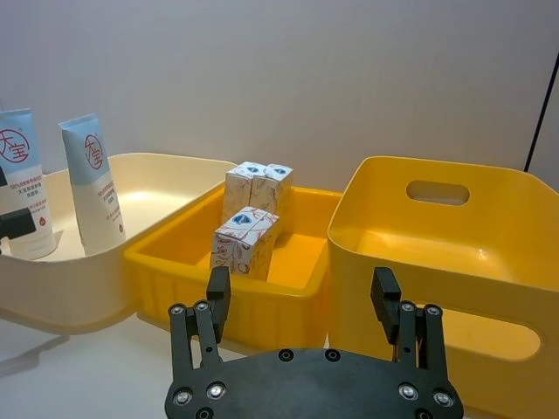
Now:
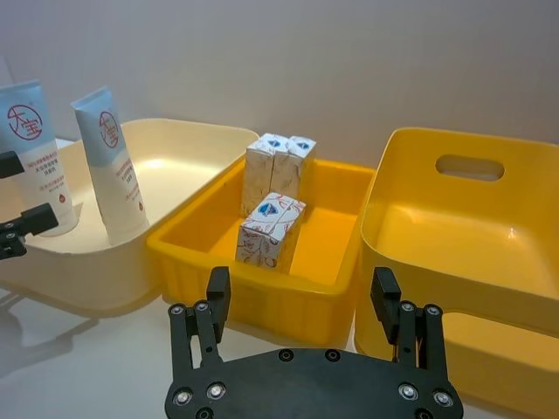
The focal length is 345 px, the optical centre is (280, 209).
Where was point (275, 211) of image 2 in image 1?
[249, 221]
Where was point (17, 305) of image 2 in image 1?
out of view
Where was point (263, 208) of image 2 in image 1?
[237, 218]
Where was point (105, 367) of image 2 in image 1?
[72, 381]
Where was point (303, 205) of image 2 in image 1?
[276, 217]
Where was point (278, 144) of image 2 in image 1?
[256, 170]
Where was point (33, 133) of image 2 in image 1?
[19, 156]
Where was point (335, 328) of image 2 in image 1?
[309, 337]
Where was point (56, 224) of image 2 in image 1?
[34, 231]
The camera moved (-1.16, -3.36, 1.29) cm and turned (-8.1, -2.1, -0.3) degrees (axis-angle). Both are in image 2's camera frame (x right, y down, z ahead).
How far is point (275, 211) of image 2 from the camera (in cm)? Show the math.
In image 1: (249, 221)
Lens distortion: small
Without the rotation = (249, 221) rotated by (8.1, 2.1, 0.3) degrees = (262, 172)
Disparity in y = 172 - 211 = -39 px
Pixels from centre = 172 - 209 = -37 px
Depth = (focal length × move down - pixels from centre × move ahead) / disparity = (345 × (-3.36) - (-37) × 1.29) / (-39) = (-1159.2 - (-47.73)) / (-39) = -1111.47 / (-39) = 28.5 cm
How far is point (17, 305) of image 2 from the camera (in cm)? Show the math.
In image 1: out of view, so can't triangulate
Depth by eye ≈ 33.0 cm
